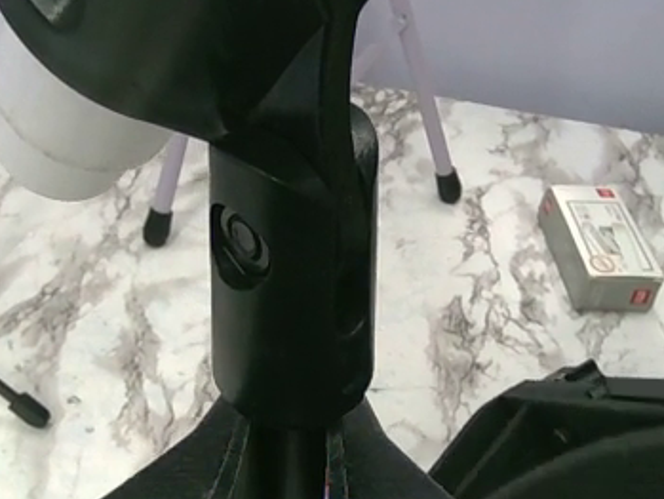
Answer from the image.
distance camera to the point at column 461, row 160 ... 66.9 cm
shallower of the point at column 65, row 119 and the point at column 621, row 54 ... The point at column 65, row 119
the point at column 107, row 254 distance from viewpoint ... 53.5 cm
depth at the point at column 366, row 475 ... 9.1 cm
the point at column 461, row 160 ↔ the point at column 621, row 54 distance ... 20.0 cm
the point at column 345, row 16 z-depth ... 7.9 cm
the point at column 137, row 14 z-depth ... 7.5 cm
